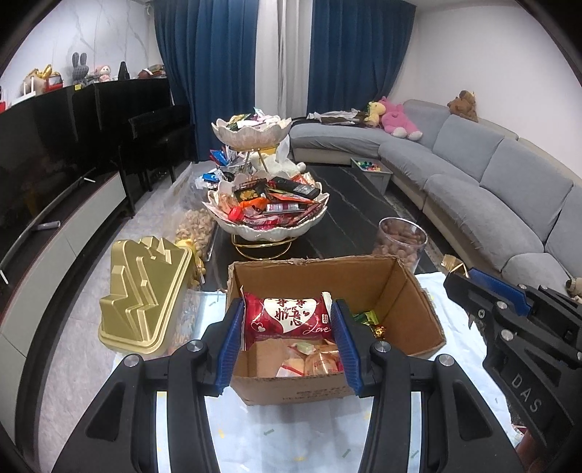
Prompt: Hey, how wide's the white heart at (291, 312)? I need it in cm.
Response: I'd put it at 2.1 centimetres.

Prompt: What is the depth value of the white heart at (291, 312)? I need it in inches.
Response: Depth: 4.3 inches.

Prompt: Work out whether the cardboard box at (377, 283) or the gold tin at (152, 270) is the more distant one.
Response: The cardboard box lies farther out.

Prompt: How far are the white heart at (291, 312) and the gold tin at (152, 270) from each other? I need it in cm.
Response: I get 25.3 centimetres.

